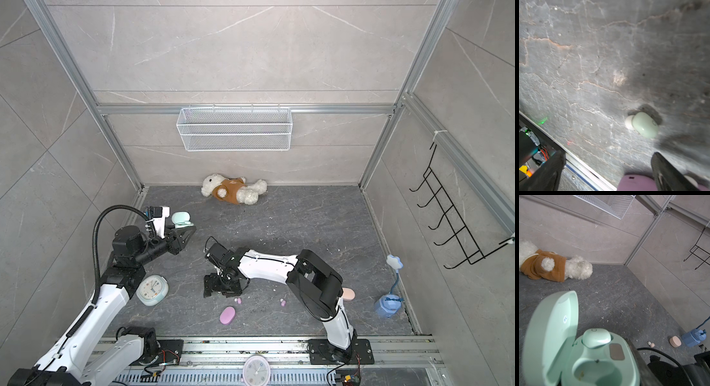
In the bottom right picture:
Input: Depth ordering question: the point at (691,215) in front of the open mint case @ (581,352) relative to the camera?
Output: no
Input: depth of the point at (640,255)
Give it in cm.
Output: about 90.9 centimeters
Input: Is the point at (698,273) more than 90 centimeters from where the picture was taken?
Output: no
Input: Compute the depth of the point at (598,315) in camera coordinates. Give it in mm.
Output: about 435 millimeters
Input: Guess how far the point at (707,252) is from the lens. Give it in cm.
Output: about 66.0 centimeters
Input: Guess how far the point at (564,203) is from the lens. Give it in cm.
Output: about 38.3 centimeters
